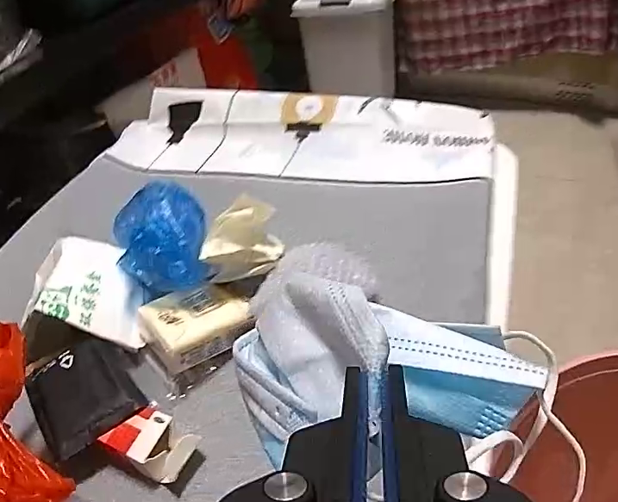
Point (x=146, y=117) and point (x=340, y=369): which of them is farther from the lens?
point (x=146, y=117)
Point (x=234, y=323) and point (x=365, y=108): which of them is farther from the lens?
point (x=365, y=108)
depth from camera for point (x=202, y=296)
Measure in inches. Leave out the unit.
13.8
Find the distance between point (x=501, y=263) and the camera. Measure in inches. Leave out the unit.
14.7
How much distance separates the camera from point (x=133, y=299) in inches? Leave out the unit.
14.5
